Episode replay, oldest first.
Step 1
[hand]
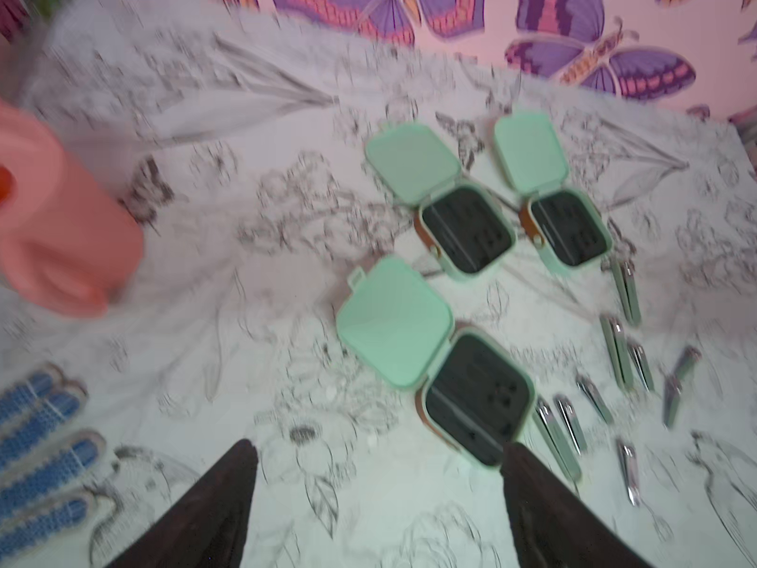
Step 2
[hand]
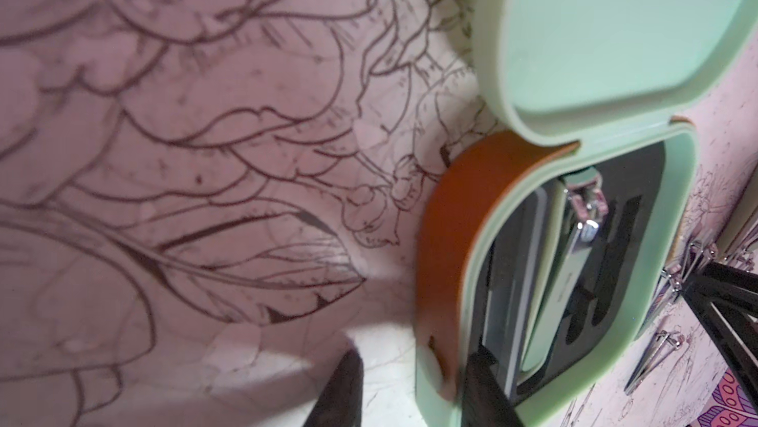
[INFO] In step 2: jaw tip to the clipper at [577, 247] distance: 58 mm.
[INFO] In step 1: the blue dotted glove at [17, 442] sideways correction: Left 285 mm.
